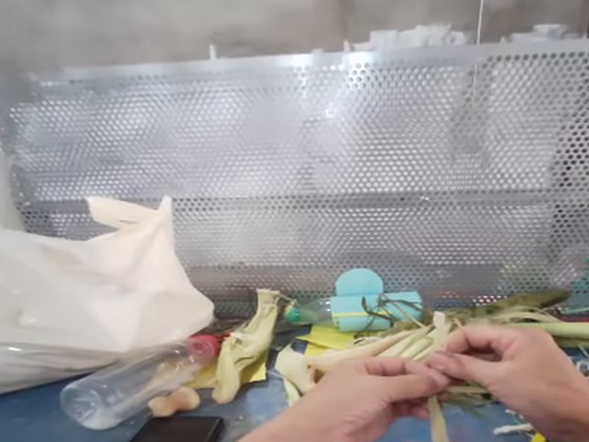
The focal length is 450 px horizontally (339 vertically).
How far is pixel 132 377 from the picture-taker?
482 mm

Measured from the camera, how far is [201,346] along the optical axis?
0.557m

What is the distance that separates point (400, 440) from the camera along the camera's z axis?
1.150 feet

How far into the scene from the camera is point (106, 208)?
0.435 metres

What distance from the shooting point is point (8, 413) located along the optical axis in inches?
18.17

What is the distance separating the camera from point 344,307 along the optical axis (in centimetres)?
66.5

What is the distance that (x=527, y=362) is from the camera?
0.846 feet

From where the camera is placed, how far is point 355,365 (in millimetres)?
304

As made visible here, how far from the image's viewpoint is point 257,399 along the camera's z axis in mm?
458
